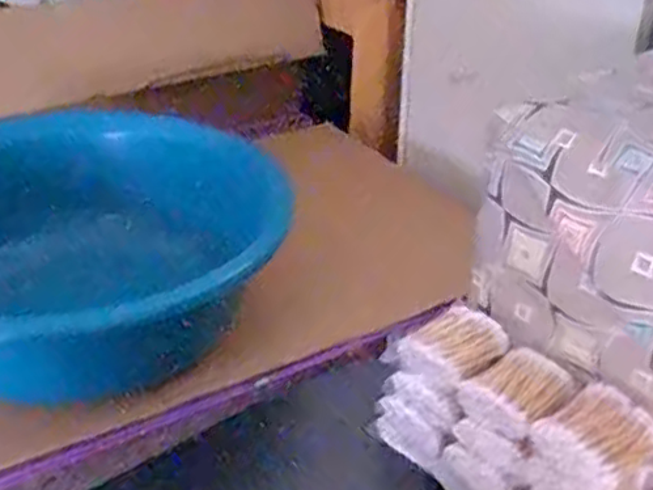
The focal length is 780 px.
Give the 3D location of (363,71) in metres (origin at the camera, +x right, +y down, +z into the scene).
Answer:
(0.057, -0.267, 1.195)

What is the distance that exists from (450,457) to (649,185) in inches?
9.67

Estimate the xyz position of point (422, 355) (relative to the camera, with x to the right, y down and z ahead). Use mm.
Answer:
(72, 84, 586)

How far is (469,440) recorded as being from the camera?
0.566 metres

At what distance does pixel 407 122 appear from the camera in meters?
1.024

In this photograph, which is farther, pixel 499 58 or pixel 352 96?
pixel 352 96

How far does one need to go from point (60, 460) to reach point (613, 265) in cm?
44.2

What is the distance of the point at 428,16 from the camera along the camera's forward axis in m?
0.970

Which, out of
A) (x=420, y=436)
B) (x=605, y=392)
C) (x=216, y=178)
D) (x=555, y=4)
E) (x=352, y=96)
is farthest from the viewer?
(x=352, y=96)

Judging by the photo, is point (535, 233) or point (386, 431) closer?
point (535, 233)

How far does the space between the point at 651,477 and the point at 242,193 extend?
0.558 meters

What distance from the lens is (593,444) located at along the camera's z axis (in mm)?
491

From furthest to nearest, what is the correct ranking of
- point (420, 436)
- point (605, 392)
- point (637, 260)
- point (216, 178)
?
point (216, 178) → point (420, 436) → point (605, 392) → point (637, 260)

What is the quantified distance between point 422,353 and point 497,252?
0.096 meters

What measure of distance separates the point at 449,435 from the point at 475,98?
587 mm

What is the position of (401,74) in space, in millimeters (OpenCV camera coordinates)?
(96, -220, 998)

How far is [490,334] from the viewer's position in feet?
1.927

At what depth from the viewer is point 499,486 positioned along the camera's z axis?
55.9 cm

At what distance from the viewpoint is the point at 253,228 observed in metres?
0.976

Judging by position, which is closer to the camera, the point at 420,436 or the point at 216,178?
the point at 420,436

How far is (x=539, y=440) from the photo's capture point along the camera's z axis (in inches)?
20.32

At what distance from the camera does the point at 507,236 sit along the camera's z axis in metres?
0.572

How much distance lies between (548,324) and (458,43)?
536mm
